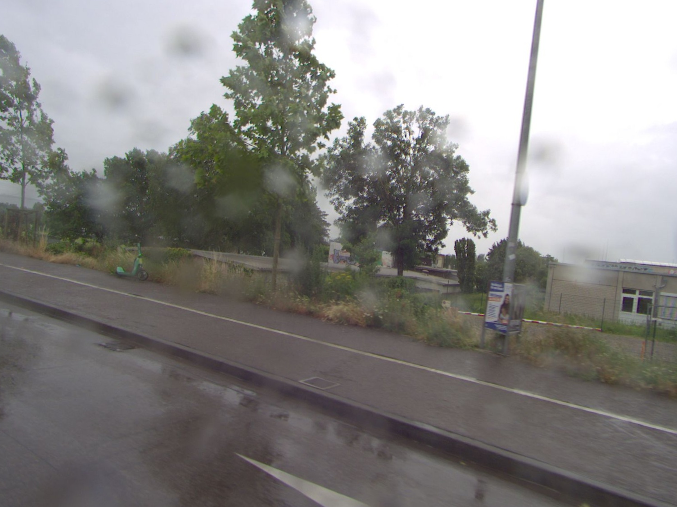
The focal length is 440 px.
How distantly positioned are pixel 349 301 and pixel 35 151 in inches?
621

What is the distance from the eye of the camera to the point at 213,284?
11.8 meters

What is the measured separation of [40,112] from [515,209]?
773 inches

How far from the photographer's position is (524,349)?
765 cm

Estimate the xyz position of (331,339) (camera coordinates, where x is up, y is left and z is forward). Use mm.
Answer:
(-1416, 105, 7526)

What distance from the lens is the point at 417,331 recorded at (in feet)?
28.8

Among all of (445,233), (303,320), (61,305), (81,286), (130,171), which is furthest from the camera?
(130,171)

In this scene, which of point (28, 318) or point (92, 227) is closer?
point (28, 318)

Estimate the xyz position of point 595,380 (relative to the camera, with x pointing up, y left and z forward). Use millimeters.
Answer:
(-1859, -3892, 6608)

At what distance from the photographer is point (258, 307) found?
10194 mm

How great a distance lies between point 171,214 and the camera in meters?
47.5

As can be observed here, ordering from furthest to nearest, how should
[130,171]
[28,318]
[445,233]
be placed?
[130,171], [445,233], [28,318]

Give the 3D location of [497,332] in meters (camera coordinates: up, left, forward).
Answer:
(-1.36, -2.83, 7.83)

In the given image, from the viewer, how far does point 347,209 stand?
123 feet

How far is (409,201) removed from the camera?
35.5m

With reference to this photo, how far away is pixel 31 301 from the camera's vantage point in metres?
8.03

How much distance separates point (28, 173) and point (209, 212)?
3025 centimetres

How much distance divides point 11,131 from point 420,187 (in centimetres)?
2498

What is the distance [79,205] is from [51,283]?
56783 mm

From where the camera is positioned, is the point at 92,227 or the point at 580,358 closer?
the point at 580,358

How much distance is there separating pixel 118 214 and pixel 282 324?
51797 mm

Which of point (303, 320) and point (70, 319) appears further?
point (303, 320)

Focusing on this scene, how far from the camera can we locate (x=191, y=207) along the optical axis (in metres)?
47.9
